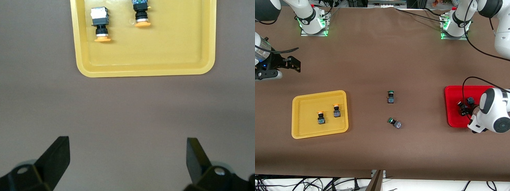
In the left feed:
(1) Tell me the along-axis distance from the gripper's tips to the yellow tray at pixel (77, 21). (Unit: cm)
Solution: 33.1cm
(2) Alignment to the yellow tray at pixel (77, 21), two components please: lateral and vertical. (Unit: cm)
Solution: 14.3cm left, then 13.5cm up
